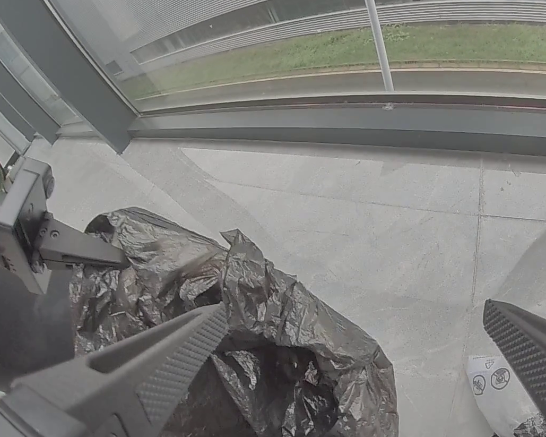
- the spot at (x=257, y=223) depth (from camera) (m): 0.523
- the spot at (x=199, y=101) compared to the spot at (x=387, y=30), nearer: spot at (x=387, y=30)
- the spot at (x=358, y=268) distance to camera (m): 0.388
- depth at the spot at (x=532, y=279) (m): 0.251
